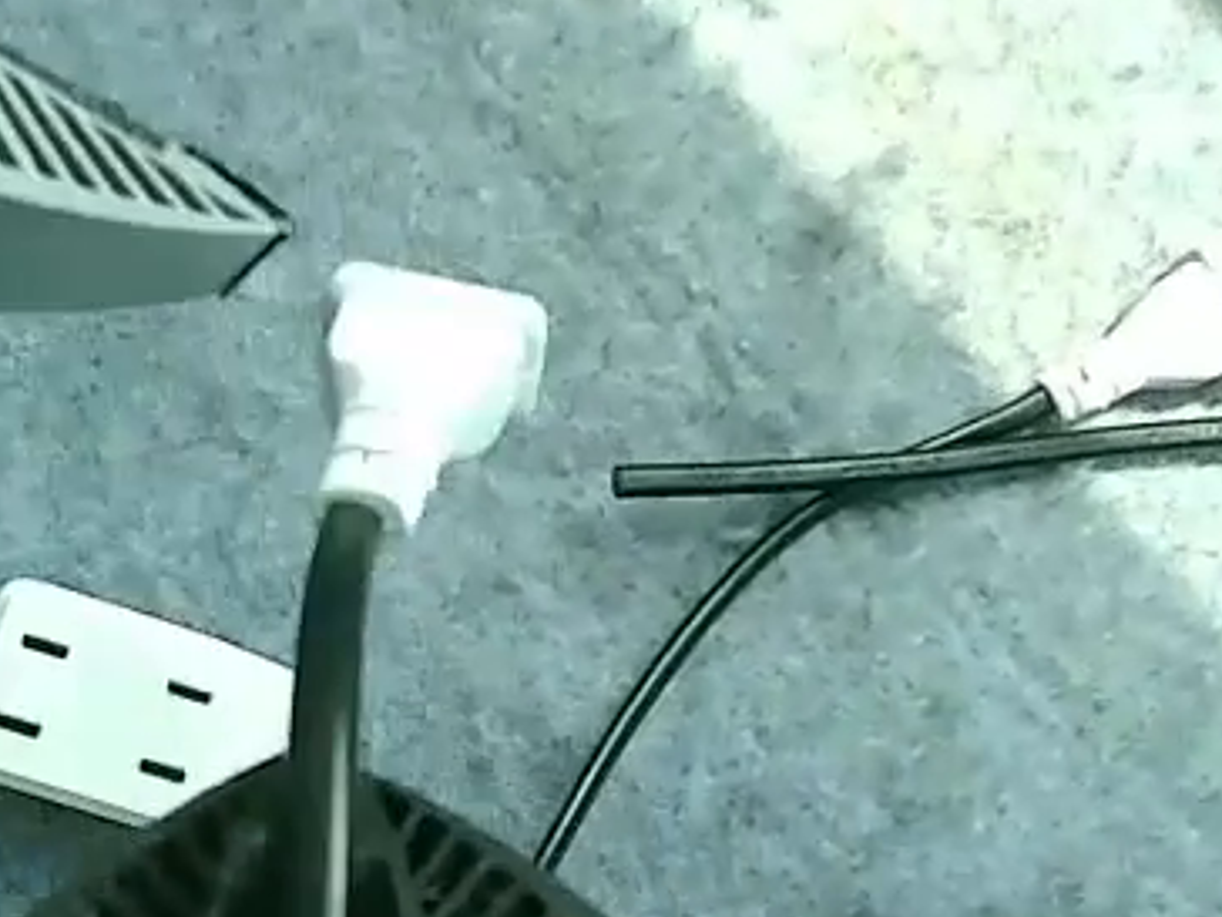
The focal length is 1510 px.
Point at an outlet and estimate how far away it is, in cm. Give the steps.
Position in the image: (105, 710)
Opposite edges: (93, 812), (153, 620)
Span in pixels = sqrt((153 - 93)^2 + (812 - 620)^2) = 201 px
Actual span: about 2.9 cm
Depth = focal length * actual span / span in pixels = 1510 * 2.9 / 201 = 21.8 cm
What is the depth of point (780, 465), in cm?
24.8
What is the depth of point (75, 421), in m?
0.242
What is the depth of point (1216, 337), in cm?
26.2
